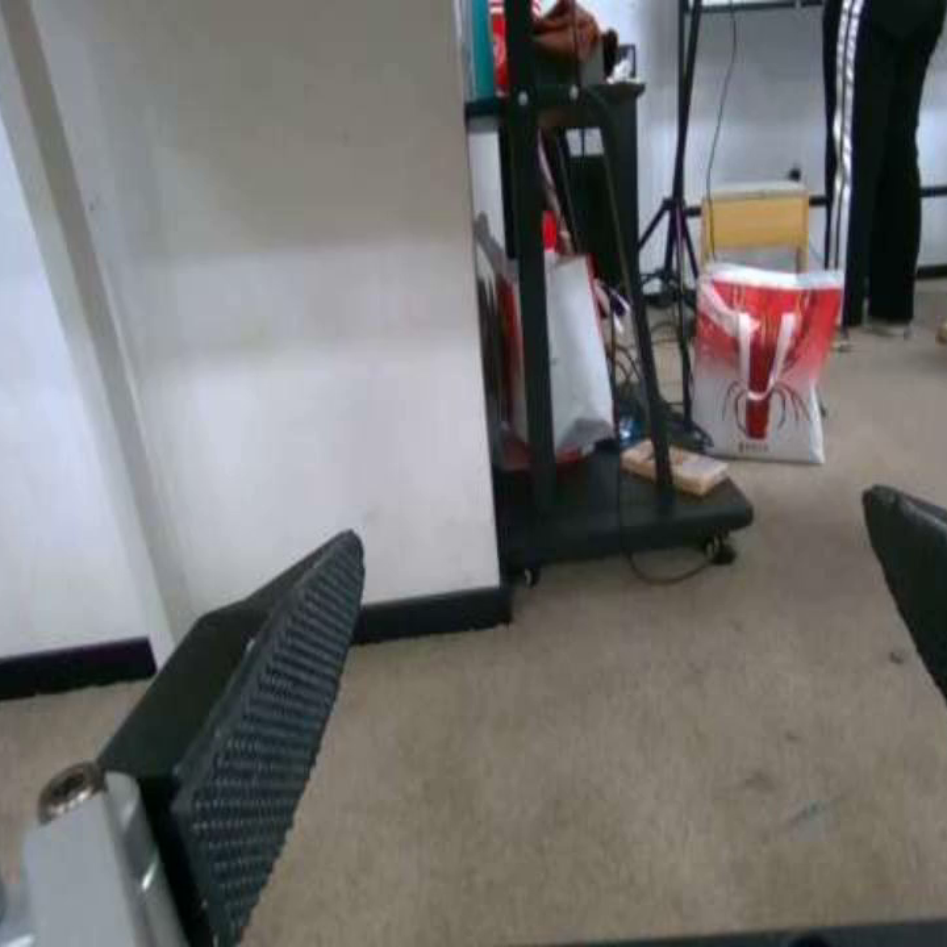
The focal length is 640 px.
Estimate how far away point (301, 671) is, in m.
0.09
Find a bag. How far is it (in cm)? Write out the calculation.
Position in the image: (764, 324)
Opposite edges: (695, 358), (823, 368)
Size in the image = √((823 − 695)² + (368 − 358)²) = 128 px
Actual size ≈ 26.1 cm
Distance from the camera = focal length × actual size / size in the image = 640 × 26.1 / 128 = 130.5 cm
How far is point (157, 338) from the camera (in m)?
0.81
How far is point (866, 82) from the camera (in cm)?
196.6
